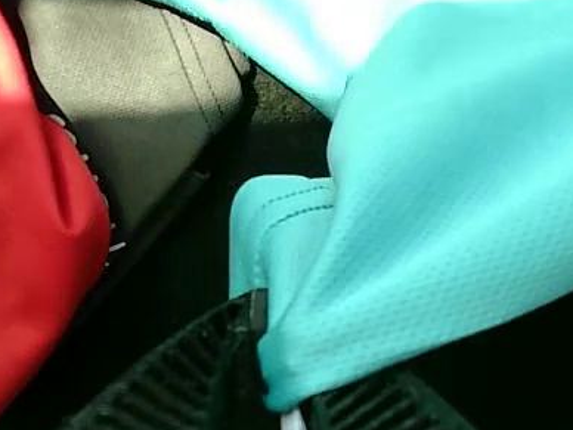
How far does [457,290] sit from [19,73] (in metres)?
0.192

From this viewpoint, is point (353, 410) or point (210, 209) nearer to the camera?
point (353, 410)

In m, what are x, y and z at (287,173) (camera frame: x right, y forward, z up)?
(0.000, 0.261, 0.016)

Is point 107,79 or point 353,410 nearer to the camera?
point 353,410

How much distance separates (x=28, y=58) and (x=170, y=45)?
5.2 cm

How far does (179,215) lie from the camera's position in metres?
0.265

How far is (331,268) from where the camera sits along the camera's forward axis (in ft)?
0.396

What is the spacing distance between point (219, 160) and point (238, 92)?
0.028 meters

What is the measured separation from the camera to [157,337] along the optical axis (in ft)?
0.909

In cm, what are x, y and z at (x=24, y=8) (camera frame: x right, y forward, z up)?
(-9.7, 25.8, 7.7)

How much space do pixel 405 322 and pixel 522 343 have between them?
0.158 meters

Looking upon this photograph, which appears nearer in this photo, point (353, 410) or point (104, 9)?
point (353, 410)

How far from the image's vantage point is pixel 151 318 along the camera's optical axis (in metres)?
0.277

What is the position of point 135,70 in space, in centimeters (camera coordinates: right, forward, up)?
(-5.5, 25.1, 5.3)

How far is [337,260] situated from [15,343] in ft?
0.534

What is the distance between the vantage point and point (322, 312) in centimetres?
11.7

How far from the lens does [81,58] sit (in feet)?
0.826

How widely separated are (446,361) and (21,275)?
0.160 metres

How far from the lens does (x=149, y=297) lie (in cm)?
27.7

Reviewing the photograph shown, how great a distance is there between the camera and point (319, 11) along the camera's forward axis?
0.226 metres

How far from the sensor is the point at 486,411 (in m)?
0.257
